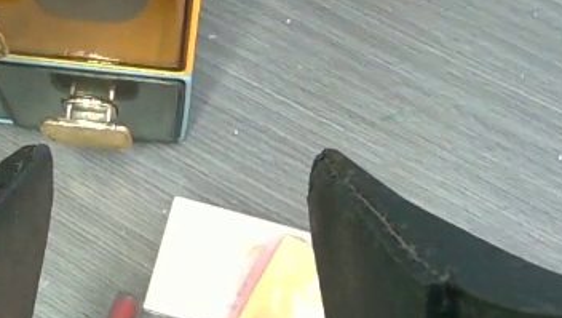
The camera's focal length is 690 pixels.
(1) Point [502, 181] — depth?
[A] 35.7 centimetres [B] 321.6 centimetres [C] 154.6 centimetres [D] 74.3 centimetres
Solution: A
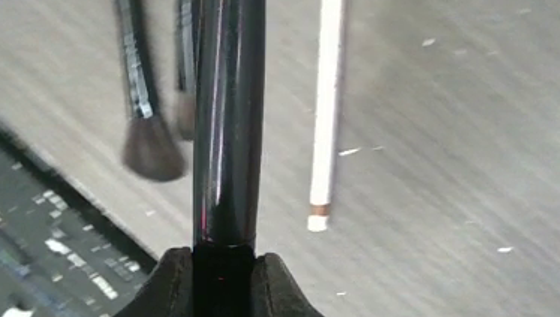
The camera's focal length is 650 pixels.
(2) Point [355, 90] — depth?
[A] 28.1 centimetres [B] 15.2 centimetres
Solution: A
